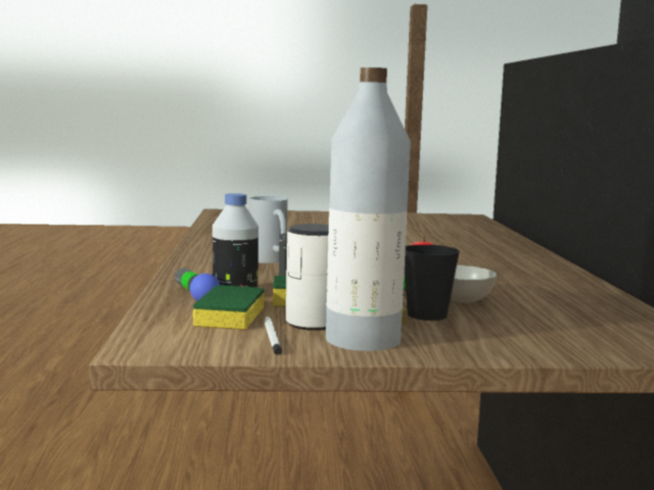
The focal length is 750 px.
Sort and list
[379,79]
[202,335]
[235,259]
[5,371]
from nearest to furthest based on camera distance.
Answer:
[379,79], [202,335], [235,259], [5,371]

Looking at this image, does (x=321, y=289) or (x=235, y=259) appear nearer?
(x=321, y=289)

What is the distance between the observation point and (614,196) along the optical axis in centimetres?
126.0

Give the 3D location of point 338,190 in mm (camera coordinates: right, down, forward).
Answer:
(13, -60, 826)

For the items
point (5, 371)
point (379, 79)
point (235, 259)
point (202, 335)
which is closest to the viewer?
point (379, 79)

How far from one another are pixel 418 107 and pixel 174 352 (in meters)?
1.65

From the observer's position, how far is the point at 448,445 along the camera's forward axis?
2084 millimetres

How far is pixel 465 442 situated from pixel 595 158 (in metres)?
1.05

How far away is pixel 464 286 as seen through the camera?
103.0 centimetres

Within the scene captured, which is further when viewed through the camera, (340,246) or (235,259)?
(235,259)

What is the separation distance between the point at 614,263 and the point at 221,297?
68.9 cm

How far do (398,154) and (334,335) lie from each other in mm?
216

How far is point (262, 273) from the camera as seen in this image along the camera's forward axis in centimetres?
121.2

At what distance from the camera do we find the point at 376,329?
2.753 feet

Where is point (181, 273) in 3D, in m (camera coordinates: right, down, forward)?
(-0.212, 0.041, 1.096)

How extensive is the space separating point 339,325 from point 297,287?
85 millimetres

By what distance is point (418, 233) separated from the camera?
1638mm

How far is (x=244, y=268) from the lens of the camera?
1.03 metres

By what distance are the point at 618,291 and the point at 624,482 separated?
314mm

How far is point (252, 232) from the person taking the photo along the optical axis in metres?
1.03

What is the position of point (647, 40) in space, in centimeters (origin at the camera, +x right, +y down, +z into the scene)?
(49.3, -31.5, 115.7)

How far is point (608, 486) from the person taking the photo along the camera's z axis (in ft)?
4.15
